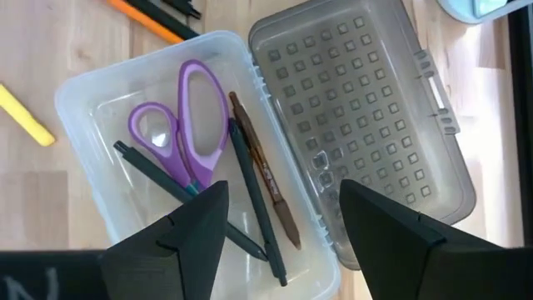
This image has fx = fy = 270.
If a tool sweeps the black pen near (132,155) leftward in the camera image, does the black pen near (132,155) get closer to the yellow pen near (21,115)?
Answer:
yes
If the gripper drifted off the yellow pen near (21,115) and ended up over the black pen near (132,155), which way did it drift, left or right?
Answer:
right
